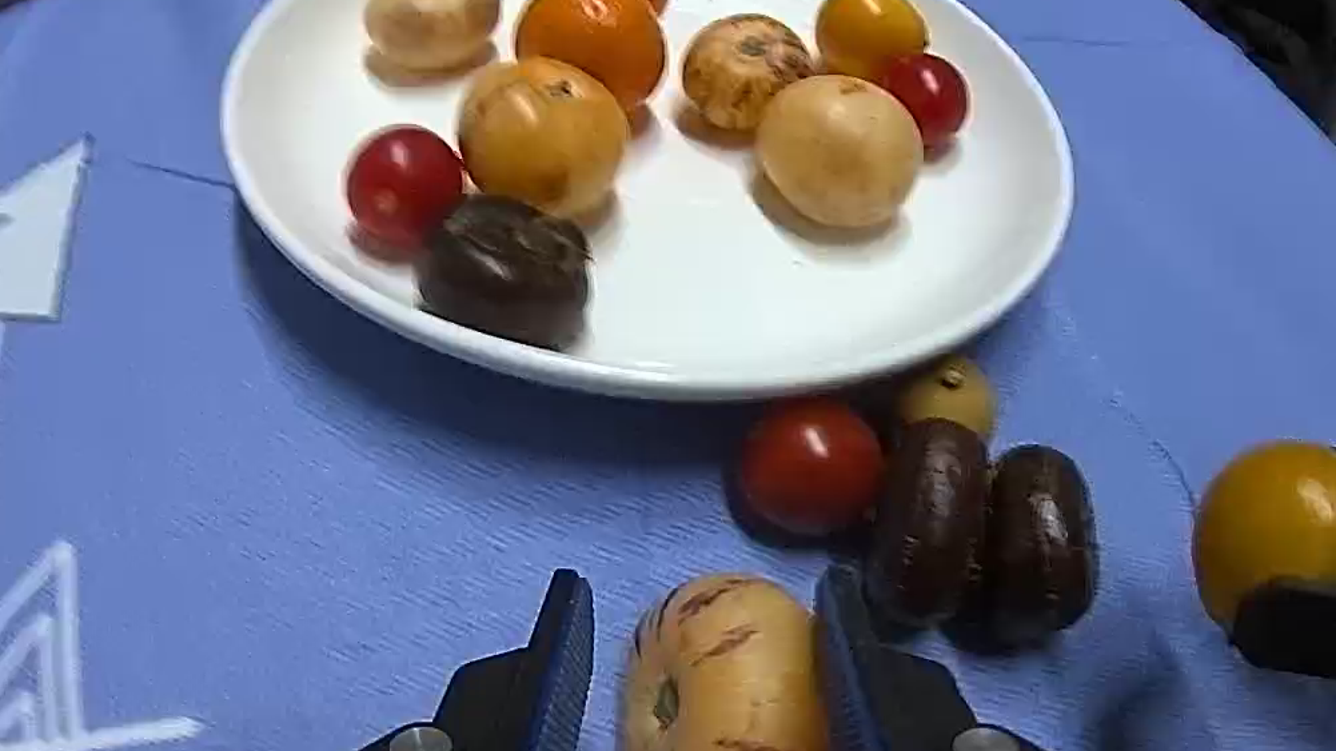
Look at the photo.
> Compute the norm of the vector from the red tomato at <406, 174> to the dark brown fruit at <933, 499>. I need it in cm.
Just about 14 cm.
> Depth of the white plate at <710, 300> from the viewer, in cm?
21 cm from the camera.
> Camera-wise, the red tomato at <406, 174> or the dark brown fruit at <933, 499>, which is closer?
Looks like the dark brown fruit.
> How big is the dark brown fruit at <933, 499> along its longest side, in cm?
It comes to about 4 cm.
